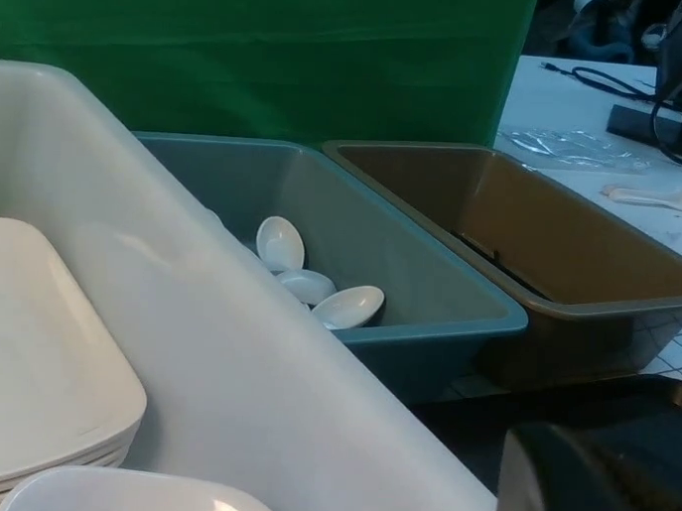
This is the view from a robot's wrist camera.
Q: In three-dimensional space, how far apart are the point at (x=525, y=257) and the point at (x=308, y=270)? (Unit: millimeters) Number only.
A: 242
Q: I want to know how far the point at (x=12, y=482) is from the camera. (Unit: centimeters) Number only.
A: 39.9
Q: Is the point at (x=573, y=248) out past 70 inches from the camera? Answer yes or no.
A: No.
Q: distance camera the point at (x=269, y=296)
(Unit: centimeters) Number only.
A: 39.7
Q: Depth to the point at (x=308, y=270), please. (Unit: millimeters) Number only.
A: 753
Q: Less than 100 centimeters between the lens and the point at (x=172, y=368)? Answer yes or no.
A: Yes.
